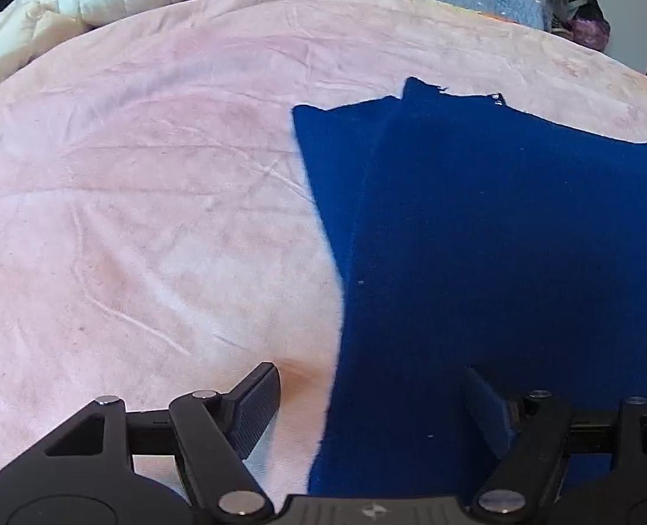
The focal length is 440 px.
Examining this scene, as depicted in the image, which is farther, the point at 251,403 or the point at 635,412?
the point at 251,403

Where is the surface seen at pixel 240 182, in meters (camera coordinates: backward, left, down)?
(-0.246, 0.047, -0.045)

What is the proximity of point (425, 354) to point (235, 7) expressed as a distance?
451 millimetres

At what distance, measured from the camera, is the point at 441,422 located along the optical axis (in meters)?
0.144

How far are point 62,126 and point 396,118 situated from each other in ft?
0.788

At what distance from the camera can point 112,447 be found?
7.5cm

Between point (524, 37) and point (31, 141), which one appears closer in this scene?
point (31, 141)

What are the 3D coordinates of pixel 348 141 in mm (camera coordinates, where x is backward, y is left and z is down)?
(-248, -13, -69)

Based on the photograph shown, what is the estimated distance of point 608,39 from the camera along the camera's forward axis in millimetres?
1517

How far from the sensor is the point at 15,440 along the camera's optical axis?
130 millimetres

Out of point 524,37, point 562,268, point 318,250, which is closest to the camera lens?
point 562,268

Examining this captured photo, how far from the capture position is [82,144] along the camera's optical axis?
26.1 centimetres

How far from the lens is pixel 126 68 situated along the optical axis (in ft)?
1.106

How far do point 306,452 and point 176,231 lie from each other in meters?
0.128

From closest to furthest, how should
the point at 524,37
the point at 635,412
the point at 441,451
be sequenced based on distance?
the point at 635,412 → the point at 441,451 → the point at 524,37

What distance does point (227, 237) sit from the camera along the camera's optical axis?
0.217m

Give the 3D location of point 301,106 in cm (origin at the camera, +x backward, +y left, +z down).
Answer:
(-27.5, 1.6, -10.0)

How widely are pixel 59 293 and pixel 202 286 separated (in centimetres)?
7.2

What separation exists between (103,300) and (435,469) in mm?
154

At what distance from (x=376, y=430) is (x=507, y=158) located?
0.171 meters

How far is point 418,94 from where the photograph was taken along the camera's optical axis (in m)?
0.291

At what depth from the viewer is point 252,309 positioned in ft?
0.628

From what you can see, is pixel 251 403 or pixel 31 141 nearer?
pixel 251 403
